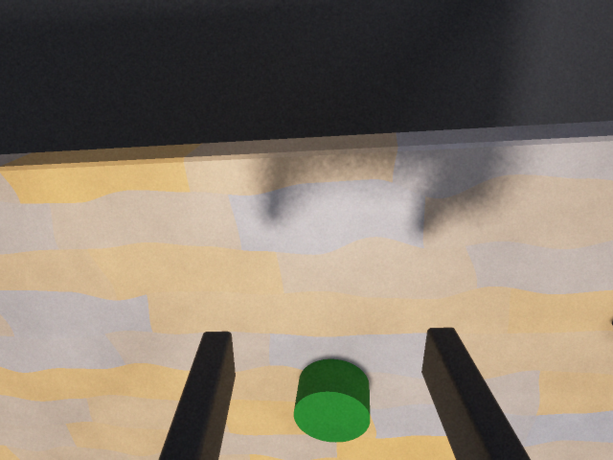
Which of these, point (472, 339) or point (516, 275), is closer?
point (516, 275)

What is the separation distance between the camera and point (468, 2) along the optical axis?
747 mm

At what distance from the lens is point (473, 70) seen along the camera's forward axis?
0.801m

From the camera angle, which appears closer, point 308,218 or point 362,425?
point 308,218

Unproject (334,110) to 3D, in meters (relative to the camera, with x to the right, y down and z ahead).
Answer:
(0.062, -0.260, 0.870)

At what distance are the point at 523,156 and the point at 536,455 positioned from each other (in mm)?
236

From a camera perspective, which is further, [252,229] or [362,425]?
[362,425]

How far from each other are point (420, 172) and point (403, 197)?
1.6 cm

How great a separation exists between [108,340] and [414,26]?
0.769m

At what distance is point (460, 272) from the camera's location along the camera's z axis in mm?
227

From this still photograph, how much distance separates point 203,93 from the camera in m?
0.885

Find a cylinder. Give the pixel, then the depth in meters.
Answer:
[332,401], 0.251 meters

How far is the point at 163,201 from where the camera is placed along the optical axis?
0.744 ft

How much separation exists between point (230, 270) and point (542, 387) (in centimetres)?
21.8

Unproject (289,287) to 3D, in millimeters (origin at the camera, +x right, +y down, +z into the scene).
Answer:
(-10, 35, 245)

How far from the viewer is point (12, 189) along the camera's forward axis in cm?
23.4

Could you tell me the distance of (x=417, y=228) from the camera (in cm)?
21.7

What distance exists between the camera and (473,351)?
0.831 feet
